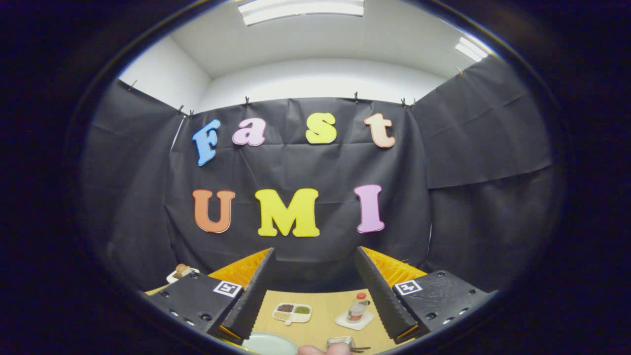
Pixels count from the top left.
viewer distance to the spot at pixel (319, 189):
0.861 m
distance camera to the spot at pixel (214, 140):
0.861 m
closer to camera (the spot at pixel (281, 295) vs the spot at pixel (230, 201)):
the spot at pixel (281, 295)
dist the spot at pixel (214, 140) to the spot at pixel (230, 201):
0.489 m
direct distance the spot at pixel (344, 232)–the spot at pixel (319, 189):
0.307 m
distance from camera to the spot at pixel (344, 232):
0.816 m
